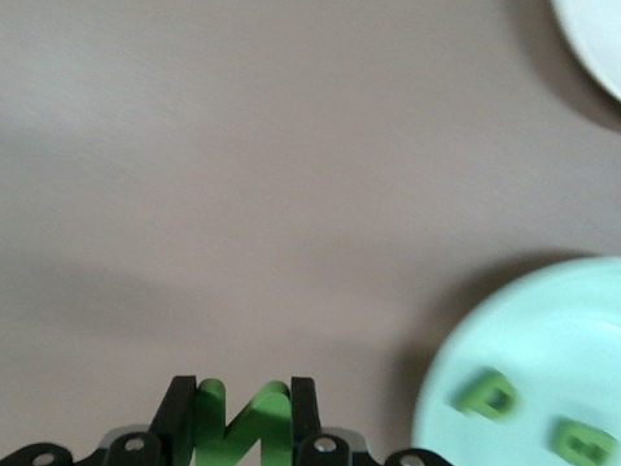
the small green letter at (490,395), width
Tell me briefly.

The real width of the small green letter at (490,395) is roughly 26 millimeters.

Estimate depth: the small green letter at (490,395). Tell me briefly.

Measured from the camera, the small green letter at (490,395) is 282 millimeters away.

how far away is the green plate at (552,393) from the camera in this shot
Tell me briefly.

In this image, the depth of the green plate at (552,393) is roughly 284 millimeters.

